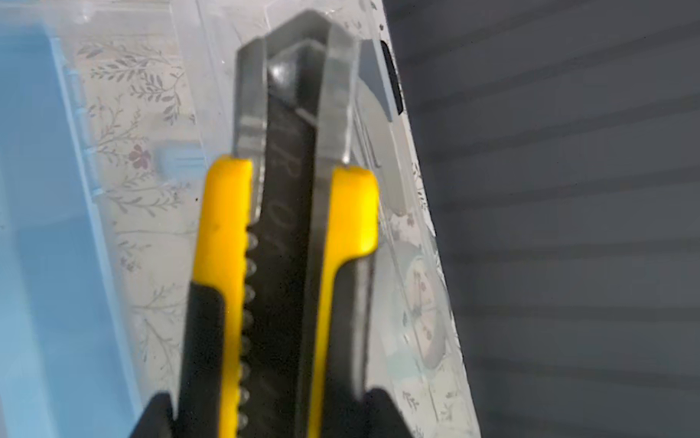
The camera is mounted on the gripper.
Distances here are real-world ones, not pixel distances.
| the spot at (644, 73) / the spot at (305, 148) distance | 0.51 metres |
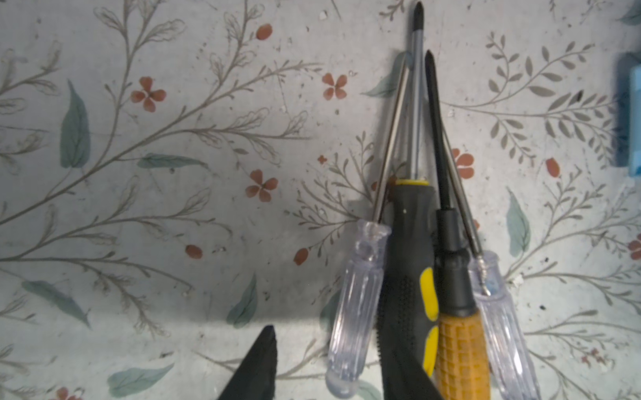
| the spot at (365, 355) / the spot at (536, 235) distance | 0.10 metres |
